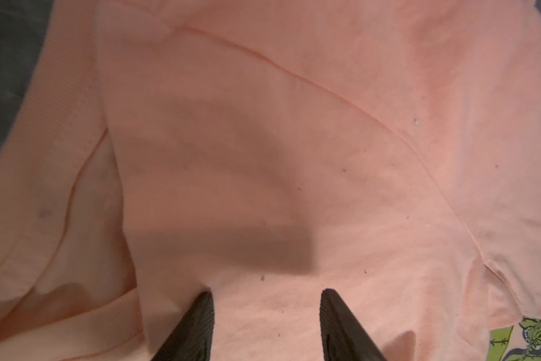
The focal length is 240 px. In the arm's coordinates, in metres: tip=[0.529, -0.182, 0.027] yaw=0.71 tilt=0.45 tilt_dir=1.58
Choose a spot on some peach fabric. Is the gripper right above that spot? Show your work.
Peach fabric: at (272, 137)
Spot straight below the gripper: (257, 296)
Gap right in the picture ≈ 0.005 m
Gap up in the picture ≈ 0.064 m
Picture right, in the arm's axes = (cos(yaw), sin(yaw)) = (cos(0.71), sin(0.71)) = (0.758, 0.652)
Picture up, in the arm's axes = (-sin(yaw), cos(yaw)) = (-0.652, 0.758)
Move = gap right * picture right + gap up * picture up = 0.005 * (0.758, 0.652) + 0.064 * (-0.652, 0.758) = (-0.038, 0.052) m
Target = tip + move = (0.529, -0.182) + (-0.038, 0.052) = (0.491, -0.130) m
Distance to move = sqrt((-0.038)^2 + 0.052^2) = 0.064 m
Lined up (within 0.02 m)? 0.064 >= 0.02, so no
